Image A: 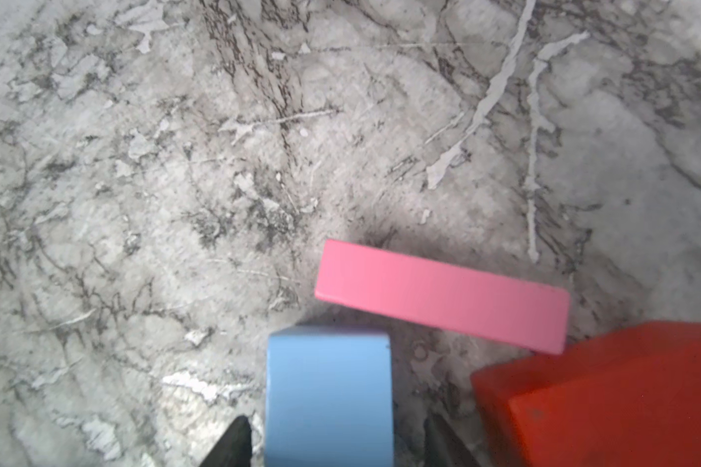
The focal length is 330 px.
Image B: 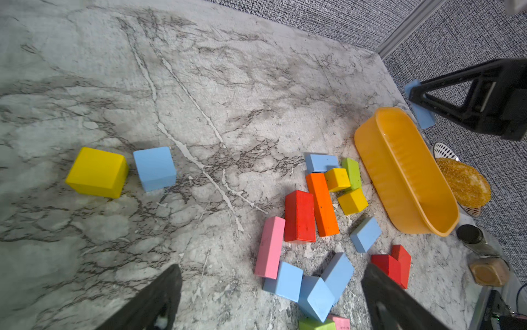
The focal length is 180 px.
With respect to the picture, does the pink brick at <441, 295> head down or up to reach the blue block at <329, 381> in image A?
Down.

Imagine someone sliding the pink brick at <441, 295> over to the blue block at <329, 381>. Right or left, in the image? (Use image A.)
Left.

